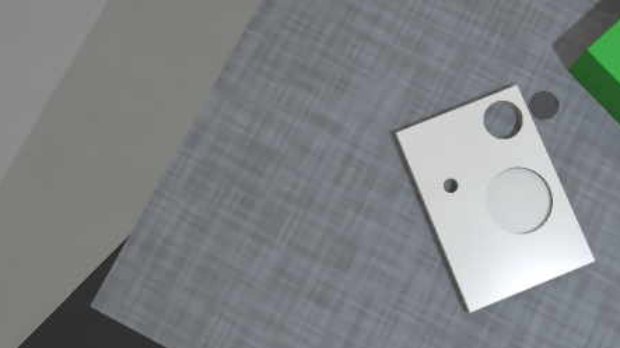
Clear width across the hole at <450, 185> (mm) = 10
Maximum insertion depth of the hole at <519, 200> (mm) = 6
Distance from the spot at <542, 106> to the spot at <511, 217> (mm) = 80
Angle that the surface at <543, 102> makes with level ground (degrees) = 0
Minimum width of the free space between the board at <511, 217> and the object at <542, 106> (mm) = 4
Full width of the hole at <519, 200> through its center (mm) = 44
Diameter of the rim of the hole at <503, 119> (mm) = 27
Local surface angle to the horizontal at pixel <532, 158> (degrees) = 0
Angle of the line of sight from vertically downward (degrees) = 9
